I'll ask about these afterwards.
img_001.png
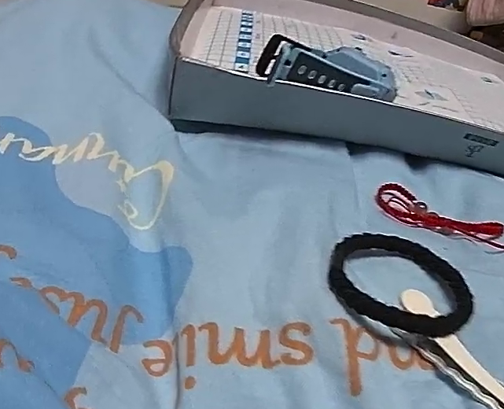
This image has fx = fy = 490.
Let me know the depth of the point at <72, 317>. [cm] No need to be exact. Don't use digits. fourteen centimetres
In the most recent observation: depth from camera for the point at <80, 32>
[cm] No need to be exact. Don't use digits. thirty-one centimetres
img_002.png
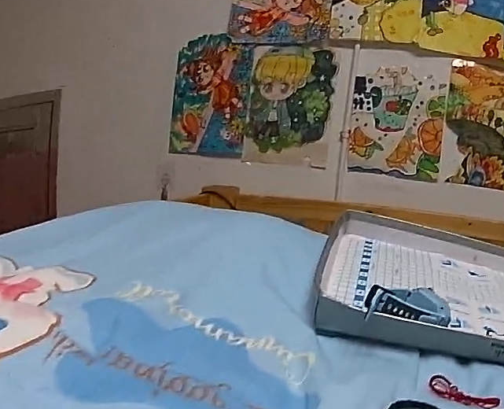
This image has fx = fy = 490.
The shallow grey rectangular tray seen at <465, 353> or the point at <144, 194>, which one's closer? the shallow grey rectangular tray seen at <465, 353>
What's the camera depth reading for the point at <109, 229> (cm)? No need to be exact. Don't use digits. sixty centimetres
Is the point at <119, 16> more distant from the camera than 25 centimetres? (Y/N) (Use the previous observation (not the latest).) Y
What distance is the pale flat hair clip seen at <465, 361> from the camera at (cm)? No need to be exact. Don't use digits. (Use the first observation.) thirteen centimetres
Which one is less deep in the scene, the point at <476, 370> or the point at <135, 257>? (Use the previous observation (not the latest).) the point at <476, 370>
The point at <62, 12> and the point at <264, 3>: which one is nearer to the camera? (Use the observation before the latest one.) the point at <62, 12>
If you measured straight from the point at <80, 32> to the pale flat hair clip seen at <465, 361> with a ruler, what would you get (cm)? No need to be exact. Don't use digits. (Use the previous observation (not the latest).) thirty-one centimetres
